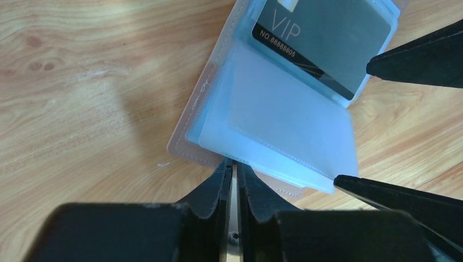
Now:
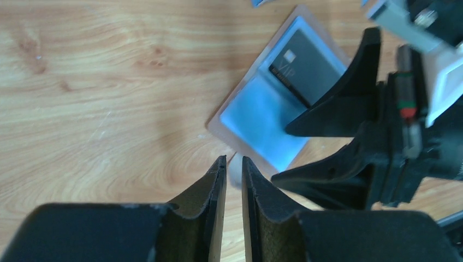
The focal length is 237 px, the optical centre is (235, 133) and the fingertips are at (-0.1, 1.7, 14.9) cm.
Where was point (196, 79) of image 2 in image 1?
[128, 78]
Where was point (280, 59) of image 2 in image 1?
[272, 9]
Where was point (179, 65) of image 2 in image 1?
[87, 59]
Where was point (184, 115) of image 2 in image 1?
[122, 144]
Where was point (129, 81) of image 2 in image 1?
[2, 111]
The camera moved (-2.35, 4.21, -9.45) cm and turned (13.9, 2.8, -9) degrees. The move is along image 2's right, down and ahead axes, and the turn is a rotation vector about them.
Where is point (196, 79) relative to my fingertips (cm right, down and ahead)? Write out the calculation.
In image 1: (128, 78)
Lens distortion: small
Without the rotation = (128, 78) rotated by (-13.9, -2.8, 9) degrees = (123, 119)
Parallax in x = 123 - 196 = -73 px
Pixels from centre = 123 - 235 = -112 px
Depth = (focal length * move right - pixels from centre * move ahead) / parallax = (237 * (-2.35) - (-112) * (-9.45)) / (-73) = (-556.95 - 1058.4) / (-73) = -1615.35 / (-73) = 22.1 cm
Right of the camera = (x - centre x) * depth / focal length = (196 - 235) * 22.1 / 237 = -3.6 cm
Down from the camera = (y - centre y) * depth / focal length = (79 - 133) * 22.1 / 237 = -5.0 cm
From the fingertips = (right, down, depth) - fingertips = (-3.6, -5.0, 22.1) - (-0.1, 1.7, 14.9) = (-3.5, -6.7, 7.2) cm
Between the fingers? no
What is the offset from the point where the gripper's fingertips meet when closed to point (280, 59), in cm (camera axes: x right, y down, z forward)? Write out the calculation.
In image 1: (272, 9)
Lens distortion: small
Without the rotation = (272, 9) rotated by (-13.9, -2.8, 9) degrees = (270, 81)
Parallax in y = 81 - 59 = 22 px
Pixels from centre = 81 - 133 = -52 px
Depth = (focal length * move down - pixels from centre * move ahead) / parallax = (237 * 4.21 - (-52) * (-9.45)) / 22 = (997.77 - 491.4) / 22 = 506.37 / 22 = 23.0 cm
Right of the camera = (x - centre x) * depth / focal length = (280 - 235) * 23.0 / 237 = 4.4 cm
Down from the camera = (y - centre y) * depth / focal length = (59 - 133) * 23.0 / 237 = -7.2 cm
From the fingertips = (right, down, depth) - fingertips = (4.4, -7.2, 23.0) - (-0.1, 1.7, 14.9) = (4.5, -8.9, 8.1) cm
Between the fingers? no
